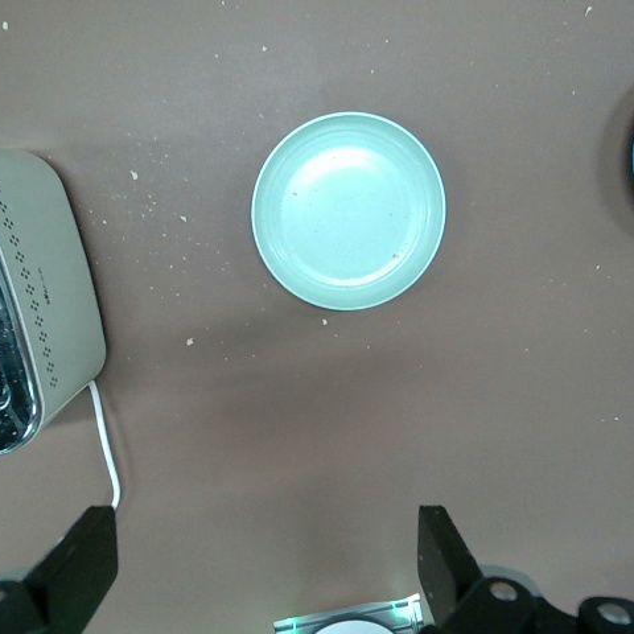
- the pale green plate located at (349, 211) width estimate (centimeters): 20.2
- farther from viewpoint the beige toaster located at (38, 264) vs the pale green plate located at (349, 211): pale green plate
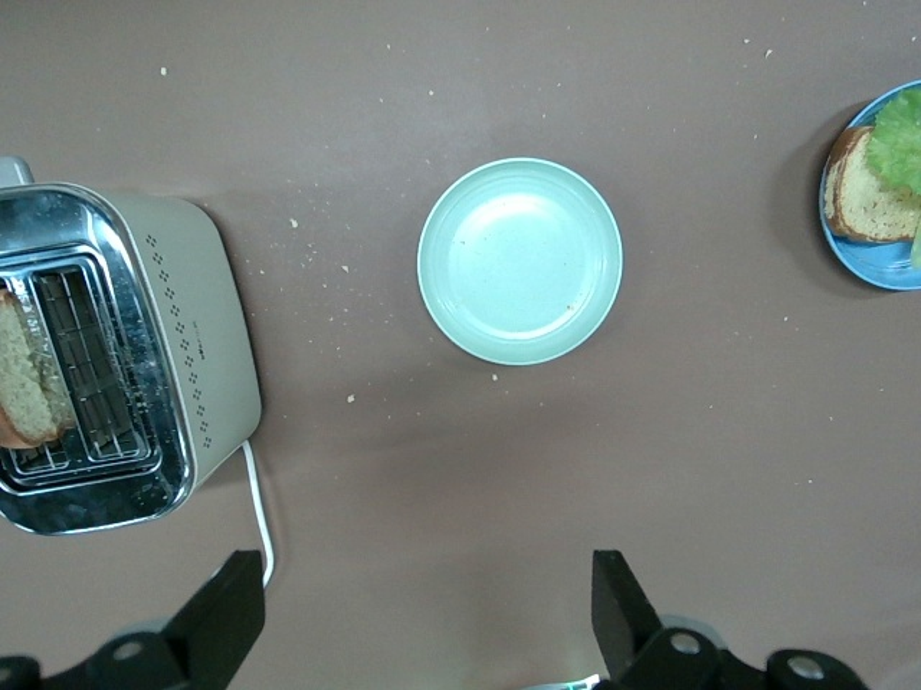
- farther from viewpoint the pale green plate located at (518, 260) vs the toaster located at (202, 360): pale green plate
